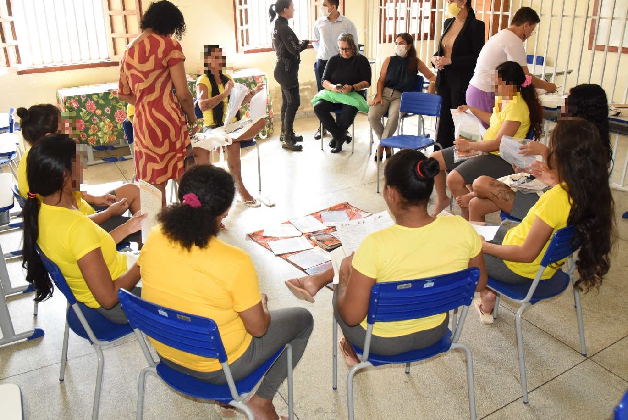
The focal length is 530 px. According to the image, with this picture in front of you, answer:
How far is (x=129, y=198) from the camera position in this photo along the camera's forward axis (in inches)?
126

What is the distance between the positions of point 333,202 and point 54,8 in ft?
13.1

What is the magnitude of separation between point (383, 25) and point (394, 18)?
405 millimetres

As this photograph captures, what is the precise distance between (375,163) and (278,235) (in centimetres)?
190

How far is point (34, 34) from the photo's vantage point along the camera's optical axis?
5.79m

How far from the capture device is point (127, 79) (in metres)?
3.28

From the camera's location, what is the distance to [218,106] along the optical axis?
13.6 feet

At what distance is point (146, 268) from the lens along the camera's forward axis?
173 cm

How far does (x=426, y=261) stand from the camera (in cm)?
179

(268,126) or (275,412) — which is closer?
(275,412)

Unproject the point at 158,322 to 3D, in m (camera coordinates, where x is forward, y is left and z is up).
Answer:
(1.63, 0.48, -0.35)

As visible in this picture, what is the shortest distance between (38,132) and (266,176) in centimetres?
260

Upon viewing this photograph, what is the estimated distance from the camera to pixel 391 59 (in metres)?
5.23

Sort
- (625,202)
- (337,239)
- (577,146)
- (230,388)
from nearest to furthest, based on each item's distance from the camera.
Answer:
1. (230,388)
2. (577,146)
3. (337,239)
4. (625,202)

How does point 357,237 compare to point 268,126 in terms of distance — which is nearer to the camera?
point 357,237

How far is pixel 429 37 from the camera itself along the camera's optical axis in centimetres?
591

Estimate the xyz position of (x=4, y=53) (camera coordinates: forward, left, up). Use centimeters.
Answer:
(544, 322, 162)

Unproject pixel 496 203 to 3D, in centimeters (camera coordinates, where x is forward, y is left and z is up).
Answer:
(317, -109, 4)

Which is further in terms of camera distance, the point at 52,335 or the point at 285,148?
the point at 285,148

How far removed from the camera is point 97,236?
2.00m

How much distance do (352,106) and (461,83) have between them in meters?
1.19

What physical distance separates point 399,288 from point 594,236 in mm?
962

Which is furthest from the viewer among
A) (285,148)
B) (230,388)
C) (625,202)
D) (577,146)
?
(285,148)
